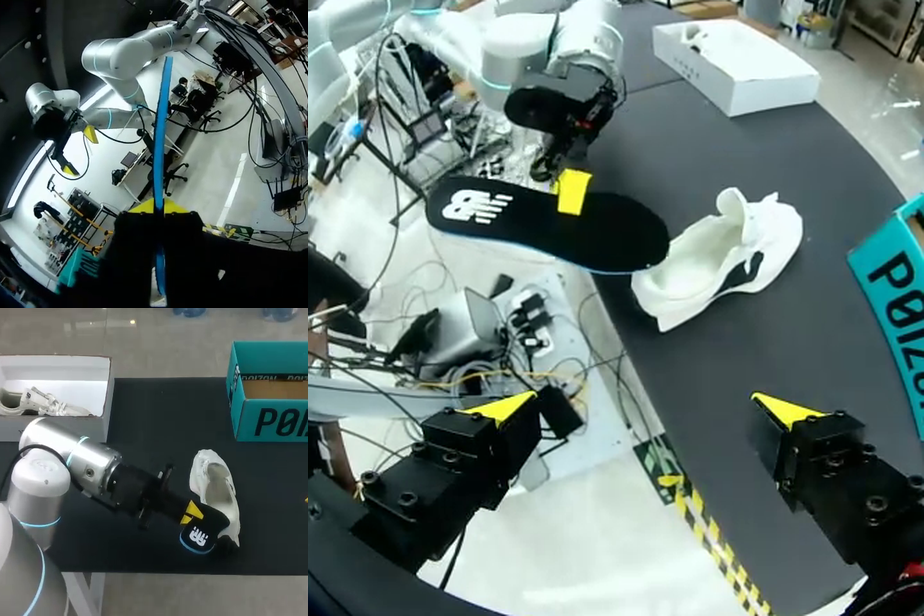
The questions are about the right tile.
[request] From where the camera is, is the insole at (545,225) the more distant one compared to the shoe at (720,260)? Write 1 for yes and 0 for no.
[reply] 0
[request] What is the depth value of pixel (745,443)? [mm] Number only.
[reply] 357
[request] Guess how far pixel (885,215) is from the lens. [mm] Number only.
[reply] 390
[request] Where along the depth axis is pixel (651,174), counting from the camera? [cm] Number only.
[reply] 49.2
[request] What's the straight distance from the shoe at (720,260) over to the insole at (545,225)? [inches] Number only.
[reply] 8.7
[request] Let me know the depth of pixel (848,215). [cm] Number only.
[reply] 40.7
